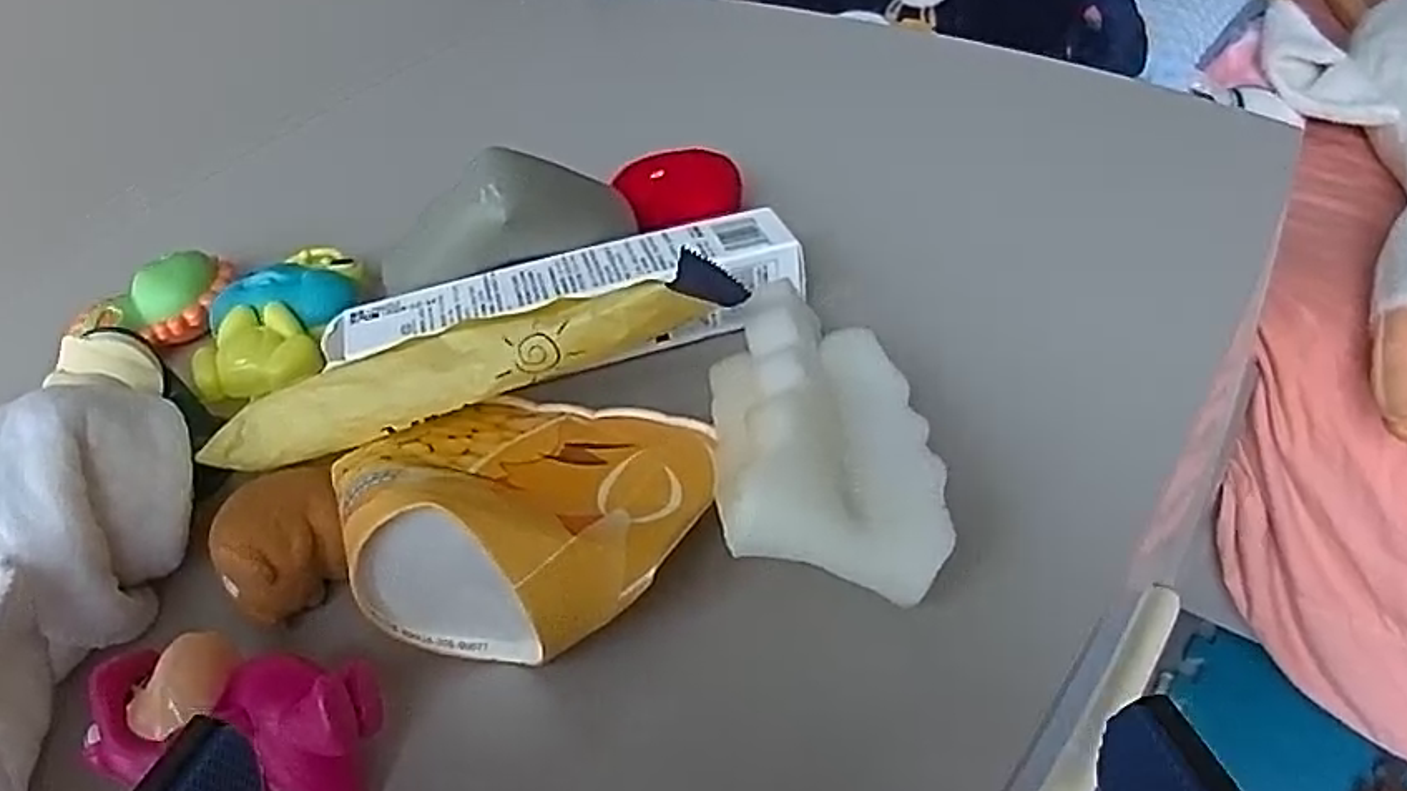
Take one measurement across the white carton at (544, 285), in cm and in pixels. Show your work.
Physical span ~ 14.5 cm
Endpoints: (335, 317), (802, 247)
Apparent span = sqrt((802 - 335)**2 + (317 - 247)**2) = 472 px
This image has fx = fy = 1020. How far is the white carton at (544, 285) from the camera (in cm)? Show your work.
Depth = focal length * physical span / apparent span = 1020 * 14.5 / 472 = 31.3 cm
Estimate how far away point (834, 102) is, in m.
0.439
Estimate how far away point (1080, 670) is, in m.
0.215
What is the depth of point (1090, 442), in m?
0.265
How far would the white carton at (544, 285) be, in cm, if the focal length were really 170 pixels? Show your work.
Depth = focal length * physical span / apparent span = 170 * 14.5 / 472 = 5.2 cm
